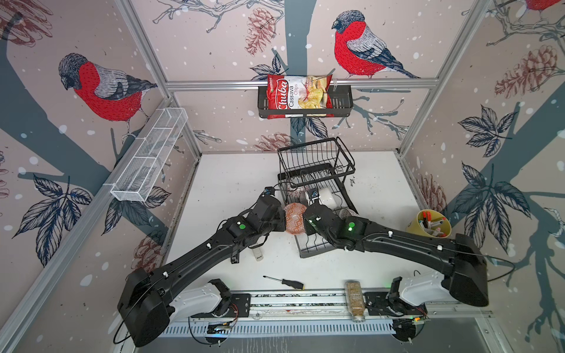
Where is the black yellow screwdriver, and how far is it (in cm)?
(299, 286), 77.4 cm
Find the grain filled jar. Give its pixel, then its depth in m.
(354, 300), 0.713 m
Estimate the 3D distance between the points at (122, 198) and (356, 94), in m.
1.002
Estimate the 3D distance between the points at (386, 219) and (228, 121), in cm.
91.3
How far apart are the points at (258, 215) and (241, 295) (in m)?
0.378
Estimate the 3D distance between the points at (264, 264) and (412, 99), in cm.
101.0
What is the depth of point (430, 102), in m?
0.992
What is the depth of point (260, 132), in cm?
117.4
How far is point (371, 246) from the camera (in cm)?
51.1
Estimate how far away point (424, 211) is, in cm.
82.3
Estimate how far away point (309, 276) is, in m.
0.808
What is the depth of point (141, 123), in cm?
84.4
